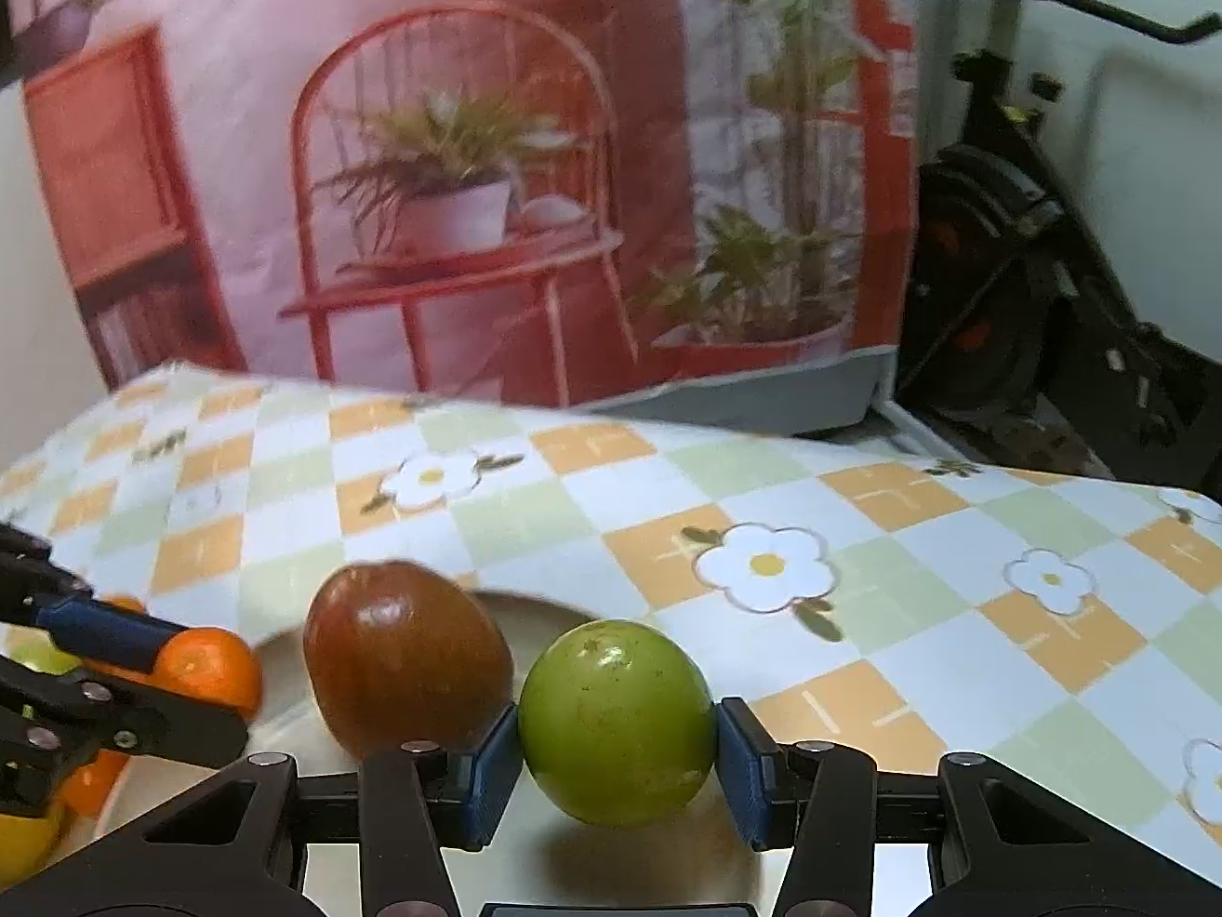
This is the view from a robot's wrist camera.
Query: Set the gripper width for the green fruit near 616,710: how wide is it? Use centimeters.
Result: Something like 3.7 cm.
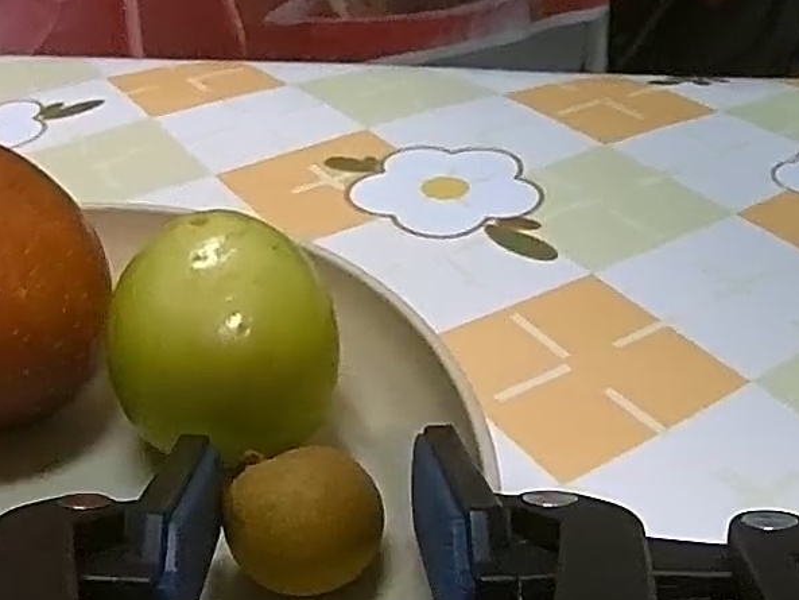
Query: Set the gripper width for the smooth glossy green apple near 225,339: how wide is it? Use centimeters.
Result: Something like 4.3 cm.
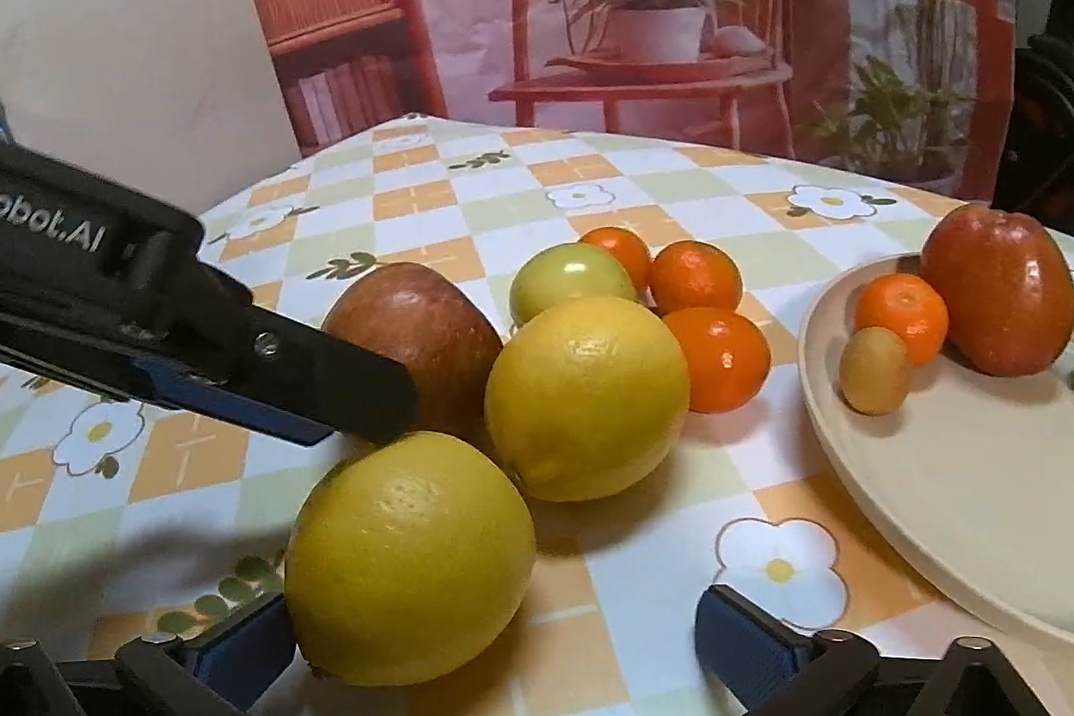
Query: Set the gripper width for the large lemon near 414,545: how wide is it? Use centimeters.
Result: Something like 5.3 cm.
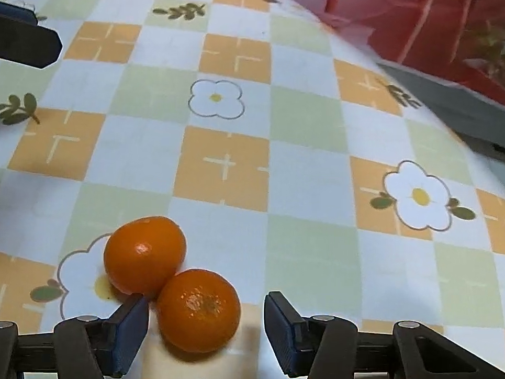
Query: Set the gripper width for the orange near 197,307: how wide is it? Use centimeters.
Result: Something like 3.7 cm.
